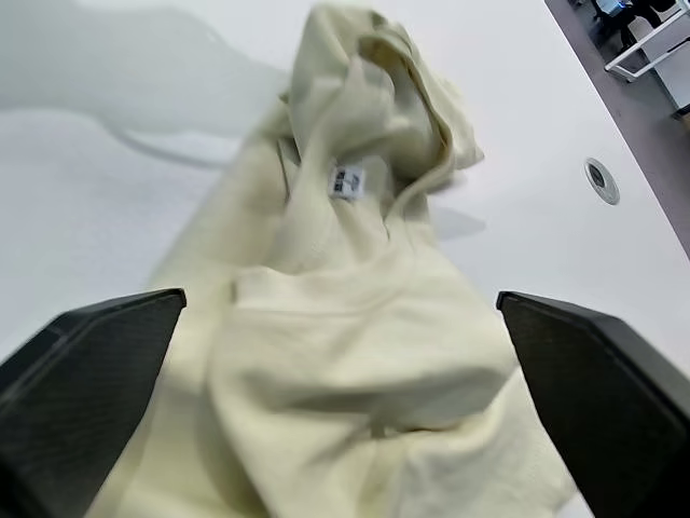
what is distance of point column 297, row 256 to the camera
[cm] 14.5 cm.
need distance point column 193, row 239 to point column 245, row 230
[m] 0.022 m.
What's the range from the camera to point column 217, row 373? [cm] 10.9 cm.
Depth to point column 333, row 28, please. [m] 0.162 m.
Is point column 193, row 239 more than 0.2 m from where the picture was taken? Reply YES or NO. NO.
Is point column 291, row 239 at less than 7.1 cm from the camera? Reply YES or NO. NO.
